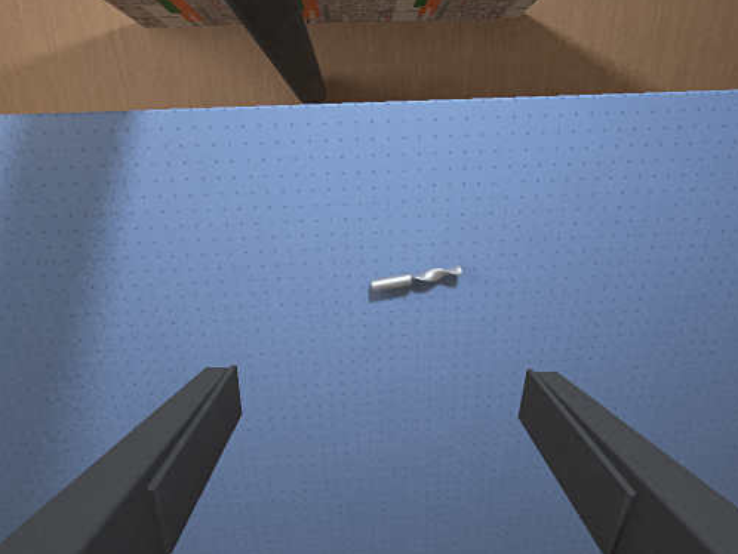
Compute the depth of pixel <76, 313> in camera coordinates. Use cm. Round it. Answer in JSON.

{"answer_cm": 32}

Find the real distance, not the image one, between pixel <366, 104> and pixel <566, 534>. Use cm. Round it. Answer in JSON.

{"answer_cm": 58}

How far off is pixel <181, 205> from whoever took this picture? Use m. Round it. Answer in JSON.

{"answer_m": 0.30}

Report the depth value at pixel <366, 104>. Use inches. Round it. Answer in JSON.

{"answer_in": 11}

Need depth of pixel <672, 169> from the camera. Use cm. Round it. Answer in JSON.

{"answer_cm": 31}

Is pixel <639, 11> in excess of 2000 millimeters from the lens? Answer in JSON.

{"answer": false}

